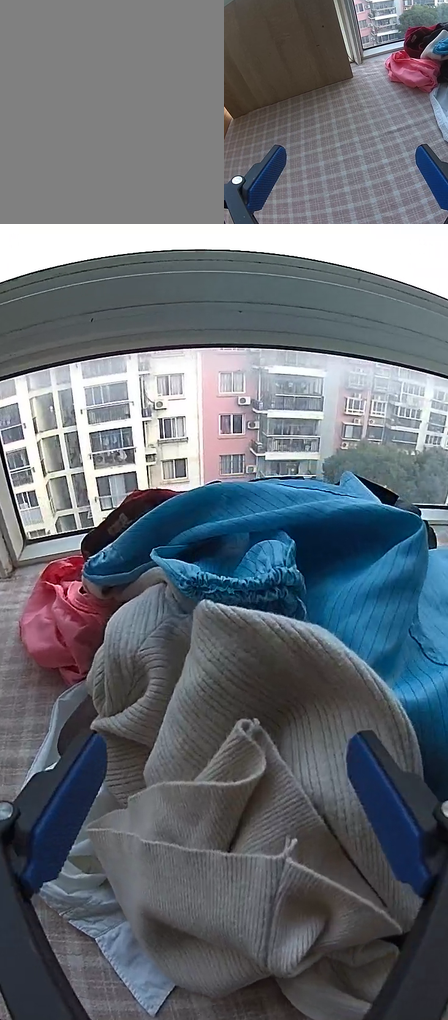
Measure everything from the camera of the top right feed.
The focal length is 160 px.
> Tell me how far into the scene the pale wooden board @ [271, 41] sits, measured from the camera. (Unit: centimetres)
43.4
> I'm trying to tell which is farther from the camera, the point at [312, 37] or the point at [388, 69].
point at [388, 69]
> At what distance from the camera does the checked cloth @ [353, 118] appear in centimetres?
43.9
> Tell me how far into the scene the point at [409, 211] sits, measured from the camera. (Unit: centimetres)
24.4
